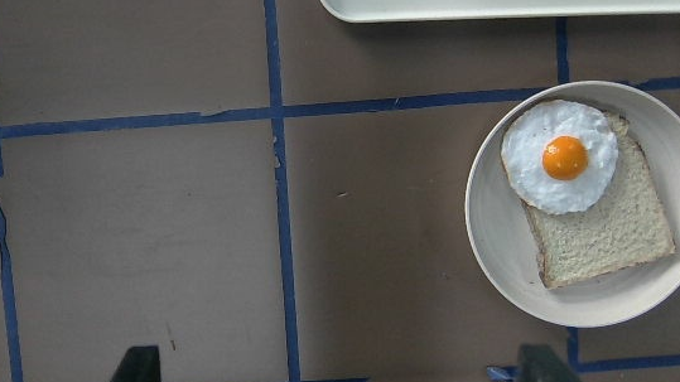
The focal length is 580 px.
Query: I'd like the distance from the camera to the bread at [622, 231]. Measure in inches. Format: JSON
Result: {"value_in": 18.6}
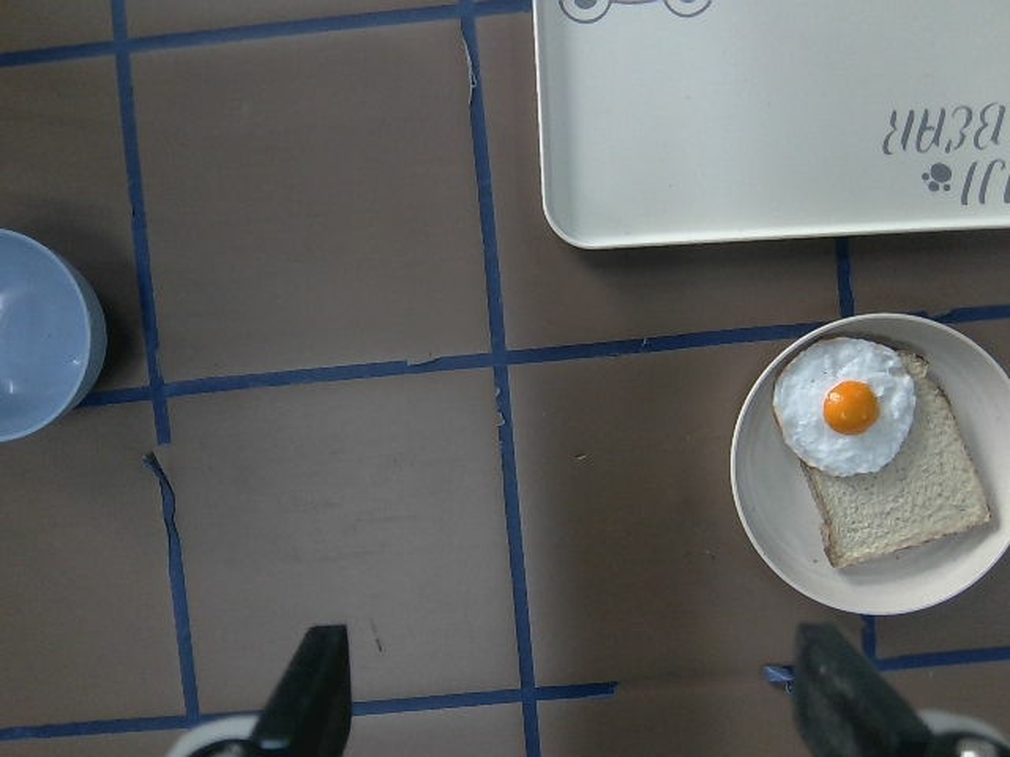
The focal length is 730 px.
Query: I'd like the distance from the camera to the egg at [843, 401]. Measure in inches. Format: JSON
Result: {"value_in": 18.4}
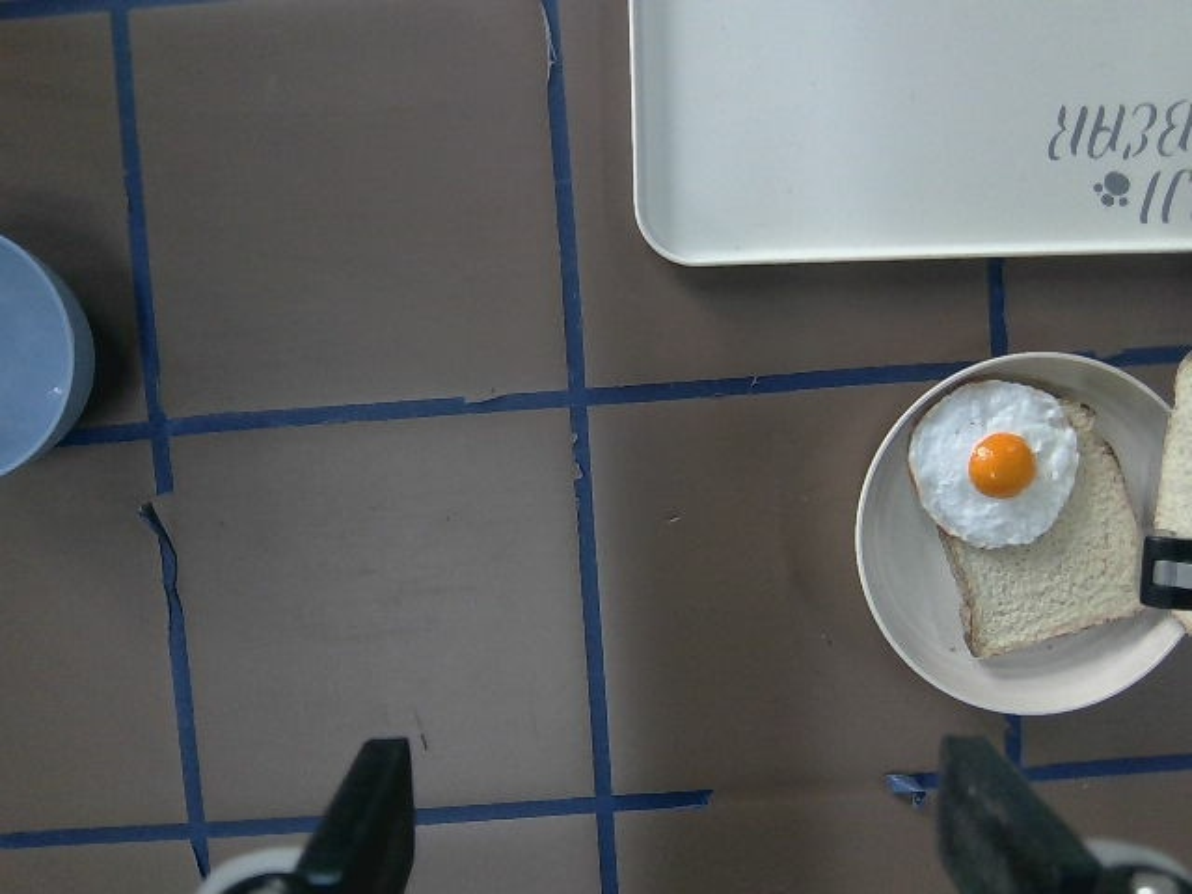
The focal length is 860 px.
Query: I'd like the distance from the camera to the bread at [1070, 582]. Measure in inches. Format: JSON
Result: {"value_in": 18.7}
